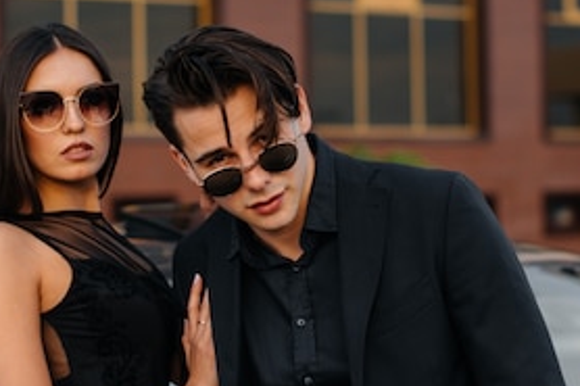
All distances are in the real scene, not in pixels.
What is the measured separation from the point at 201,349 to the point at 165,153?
23130mm

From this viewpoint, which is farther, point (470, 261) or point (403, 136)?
point (403, 136)

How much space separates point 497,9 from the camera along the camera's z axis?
30.1 metres

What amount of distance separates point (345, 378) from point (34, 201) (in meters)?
0.80

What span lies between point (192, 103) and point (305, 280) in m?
0.35

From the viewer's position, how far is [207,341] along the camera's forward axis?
2.83 m

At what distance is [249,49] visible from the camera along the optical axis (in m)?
2.56

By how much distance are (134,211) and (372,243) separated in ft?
6.13

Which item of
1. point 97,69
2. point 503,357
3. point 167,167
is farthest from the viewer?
point 167,167

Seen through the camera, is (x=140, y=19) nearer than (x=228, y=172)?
No

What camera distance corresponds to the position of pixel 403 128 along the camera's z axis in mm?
29457

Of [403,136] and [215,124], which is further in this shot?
[403,136]

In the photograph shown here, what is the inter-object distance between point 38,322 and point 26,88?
0.46 m

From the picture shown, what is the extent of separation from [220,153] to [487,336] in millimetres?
520

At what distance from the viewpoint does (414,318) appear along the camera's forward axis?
256 centimetres

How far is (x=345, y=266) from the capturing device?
8.49 feet

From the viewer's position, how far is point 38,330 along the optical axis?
287 centimetres

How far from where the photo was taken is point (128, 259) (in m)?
3.11

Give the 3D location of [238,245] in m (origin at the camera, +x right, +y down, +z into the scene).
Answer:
(-0.09, 0.09, 2.71)

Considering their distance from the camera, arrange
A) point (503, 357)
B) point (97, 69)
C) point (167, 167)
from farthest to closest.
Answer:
1. point (167, 167)
2. point (97, 69)
3. point (503, 357)

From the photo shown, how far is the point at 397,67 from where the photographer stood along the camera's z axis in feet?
96.8

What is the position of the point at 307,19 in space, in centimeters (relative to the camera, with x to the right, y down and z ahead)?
(32, -307, 2834)

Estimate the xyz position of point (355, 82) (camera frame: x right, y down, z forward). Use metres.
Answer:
(1.20, -2.01, 29.03)
